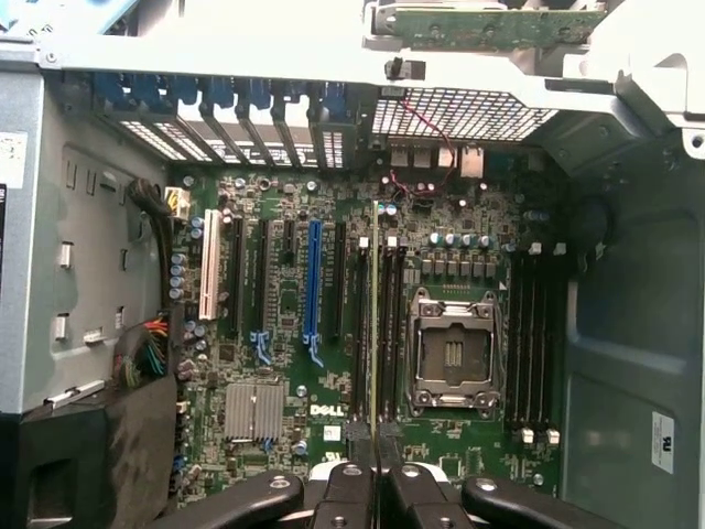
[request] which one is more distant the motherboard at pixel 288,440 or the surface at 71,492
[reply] the motherboard at pixel 288,440
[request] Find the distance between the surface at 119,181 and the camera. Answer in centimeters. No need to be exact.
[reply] roughly 28 cm
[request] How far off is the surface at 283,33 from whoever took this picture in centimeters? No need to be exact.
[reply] roughly 37 cm
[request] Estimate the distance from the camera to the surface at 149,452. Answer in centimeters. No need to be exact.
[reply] roughly 28 cm
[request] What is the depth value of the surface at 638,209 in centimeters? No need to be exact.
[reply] roughly 27 cm
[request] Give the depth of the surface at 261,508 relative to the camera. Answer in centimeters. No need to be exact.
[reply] roughly 9 cm
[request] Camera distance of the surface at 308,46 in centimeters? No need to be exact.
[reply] roughly 20 cm
